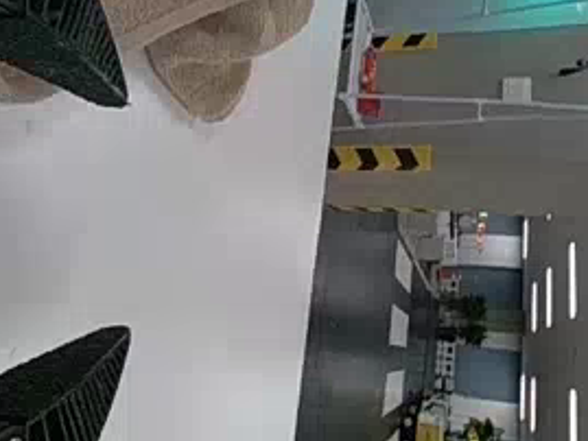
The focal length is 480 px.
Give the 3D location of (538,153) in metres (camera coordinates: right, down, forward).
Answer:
(1.053, -0.287, 1.988)

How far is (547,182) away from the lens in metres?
2.18

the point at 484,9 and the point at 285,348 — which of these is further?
the point at 484,9

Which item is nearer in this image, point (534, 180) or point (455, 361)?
point (534, 180)

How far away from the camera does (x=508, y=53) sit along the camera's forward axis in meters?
2.15

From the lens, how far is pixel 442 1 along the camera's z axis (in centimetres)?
230.6

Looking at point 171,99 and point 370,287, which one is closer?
point 171,99

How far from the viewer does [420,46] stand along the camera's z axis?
2.32 meters

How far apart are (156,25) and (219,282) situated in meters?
0.21

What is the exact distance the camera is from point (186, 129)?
0.34 m

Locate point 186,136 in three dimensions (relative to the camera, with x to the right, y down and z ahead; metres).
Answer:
(-0.076, -0.060, 0.340)

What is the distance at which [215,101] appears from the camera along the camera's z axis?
0.33 meters

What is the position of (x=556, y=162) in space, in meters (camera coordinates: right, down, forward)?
(1.124, -0.248, 1.977)

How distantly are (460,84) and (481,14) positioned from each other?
14.01 inches

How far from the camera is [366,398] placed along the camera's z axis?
5.20 metres

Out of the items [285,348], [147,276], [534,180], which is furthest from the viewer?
[534,180]

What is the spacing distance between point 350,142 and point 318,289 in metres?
1.42

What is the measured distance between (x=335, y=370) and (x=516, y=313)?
34.782ft

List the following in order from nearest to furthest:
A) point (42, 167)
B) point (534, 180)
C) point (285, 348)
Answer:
point (42, 167) → point (285, 348) → point (534, 180)

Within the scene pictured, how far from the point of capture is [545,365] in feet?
32.30

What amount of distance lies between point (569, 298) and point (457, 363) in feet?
18.99

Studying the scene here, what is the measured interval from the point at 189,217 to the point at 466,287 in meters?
14.05

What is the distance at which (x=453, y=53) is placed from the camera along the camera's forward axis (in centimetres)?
225.2
